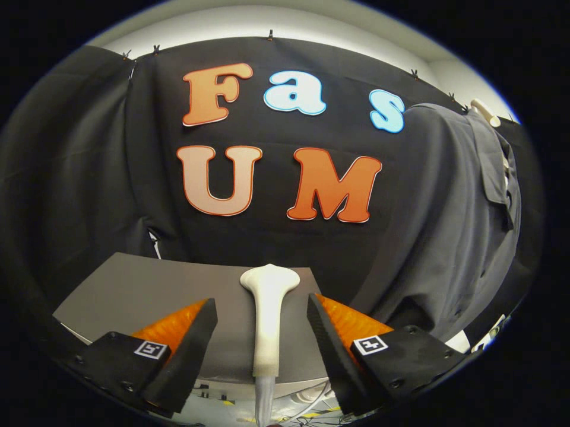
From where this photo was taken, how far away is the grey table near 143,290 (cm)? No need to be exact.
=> About 28 centimetres from the camera.
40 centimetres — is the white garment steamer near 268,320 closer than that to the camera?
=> Yep
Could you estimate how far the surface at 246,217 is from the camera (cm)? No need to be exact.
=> I'd estimate 83 centimetres.
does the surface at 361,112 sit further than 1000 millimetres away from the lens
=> Nope
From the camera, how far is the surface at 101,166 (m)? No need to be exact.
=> Around 0.53 metres.
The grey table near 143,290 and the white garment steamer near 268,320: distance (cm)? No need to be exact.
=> Roughly 26 centimetres in a straight line.
